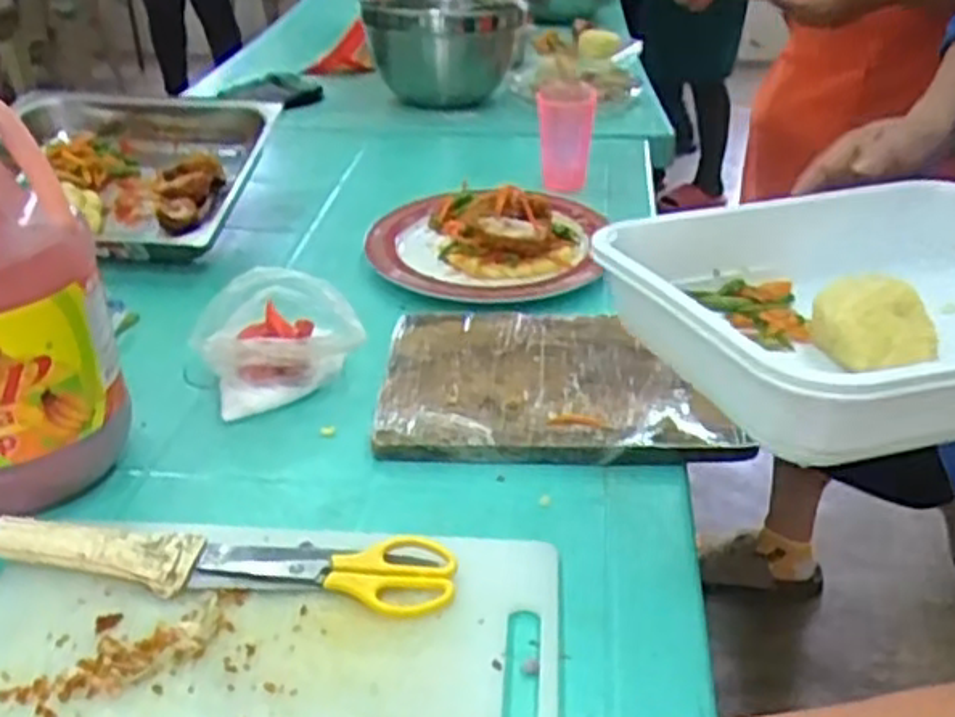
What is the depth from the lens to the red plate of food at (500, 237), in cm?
91.1
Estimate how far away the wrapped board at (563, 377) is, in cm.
72.6
